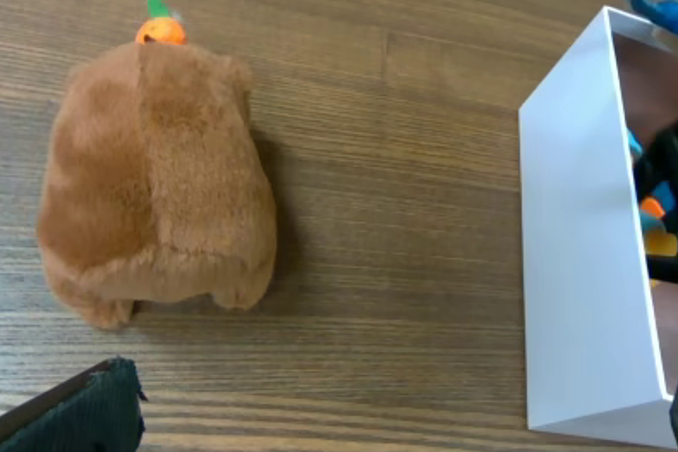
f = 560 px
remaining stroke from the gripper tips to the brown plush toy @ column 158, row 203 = 8.3 cm.
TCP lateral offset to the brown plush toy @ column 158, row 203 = Left by 7.8 cm.
